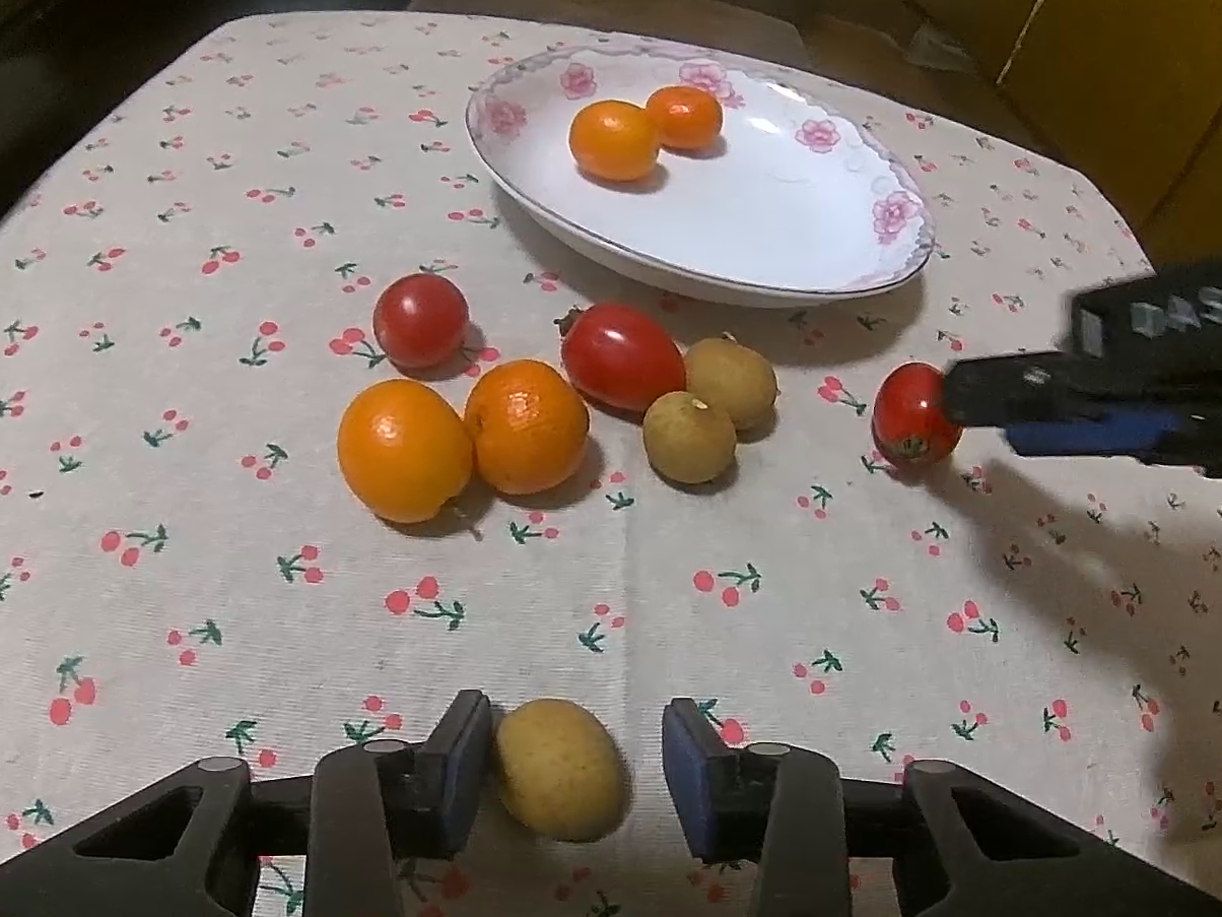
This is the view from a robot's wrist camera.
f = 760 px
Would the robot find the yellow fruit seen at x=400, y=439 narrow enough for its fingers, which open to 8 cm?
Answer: Yes.
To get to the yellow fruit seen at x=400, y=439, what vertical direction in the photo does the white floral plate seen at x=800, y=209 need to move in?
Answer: down
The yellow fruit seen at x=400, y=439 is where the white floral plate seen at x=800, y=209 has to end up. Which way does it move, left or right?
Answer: left
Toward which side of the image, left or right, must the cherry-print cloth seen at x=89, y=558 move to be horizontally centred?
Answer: right
